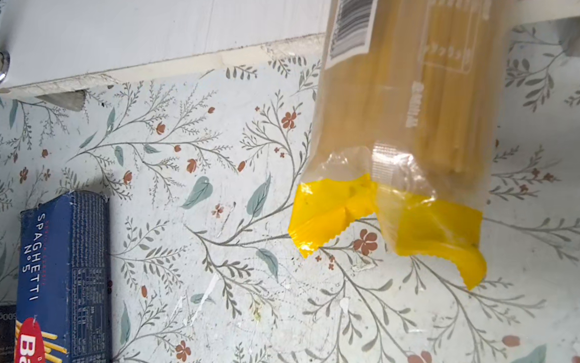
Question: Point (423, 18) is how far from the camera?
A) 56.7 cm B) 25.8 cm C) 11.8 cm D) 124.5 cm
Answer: C)

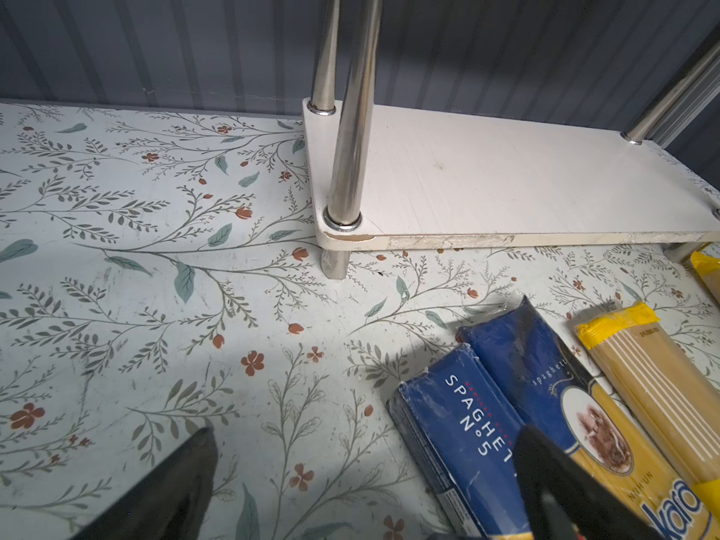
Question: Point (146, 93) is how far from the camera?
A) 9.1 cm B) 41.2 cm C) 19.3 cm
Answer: B)

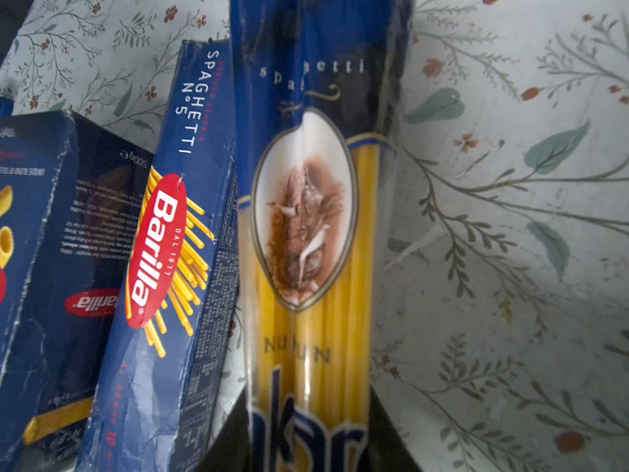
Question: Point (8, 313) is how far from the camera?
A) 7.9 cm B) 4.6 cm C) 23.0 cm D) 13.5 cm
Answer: D)

